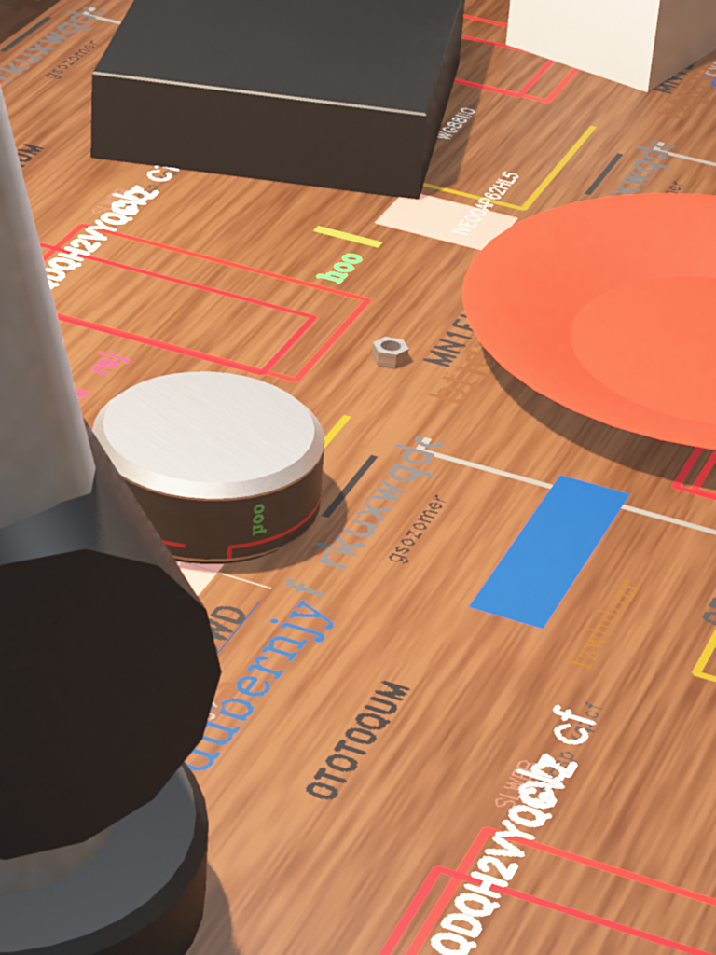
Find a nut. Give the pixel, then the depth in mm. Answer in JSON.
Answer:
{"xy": [390, 352], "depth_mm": 1134}

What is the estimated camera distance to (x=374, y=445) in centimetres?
108.7

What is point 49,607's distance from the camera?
28.88 inches

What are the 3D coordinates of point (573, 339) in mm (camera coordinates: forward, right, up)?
(1159, 89, 57)

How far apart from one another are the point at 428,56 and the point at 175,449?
35.3cm

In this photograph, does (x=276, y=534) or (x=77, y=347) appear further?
(x=77, y=347)

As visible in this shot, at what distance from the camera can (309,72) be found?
1.271 meters

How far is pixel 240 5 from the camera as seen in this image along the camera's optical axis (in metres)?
1.330

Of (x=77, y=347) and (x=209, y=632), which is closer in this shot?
(x=209, y=632)

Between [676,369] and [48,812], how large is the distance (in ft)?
1.481

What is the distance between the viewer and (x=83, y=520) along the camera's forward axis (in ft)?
2.438

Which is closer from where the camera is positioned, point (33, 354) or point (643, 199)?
point (33, 354)

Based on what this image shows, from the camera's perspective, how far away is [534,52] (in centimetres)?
141.0

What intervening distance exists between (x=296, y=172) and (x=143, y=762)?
1.765ft

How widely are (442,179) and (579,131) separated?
9.0 centimetres

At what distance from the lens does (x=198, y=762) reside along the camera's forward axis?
0.916m

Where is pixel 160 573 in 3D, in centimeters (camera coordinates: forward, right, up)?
(74.2, -5.2, -2.5)

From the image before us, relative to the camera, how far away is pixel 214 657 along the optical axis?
765 mm

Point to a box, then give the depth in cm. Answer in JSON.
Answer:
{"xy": [281, 89], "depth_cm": 125.3}
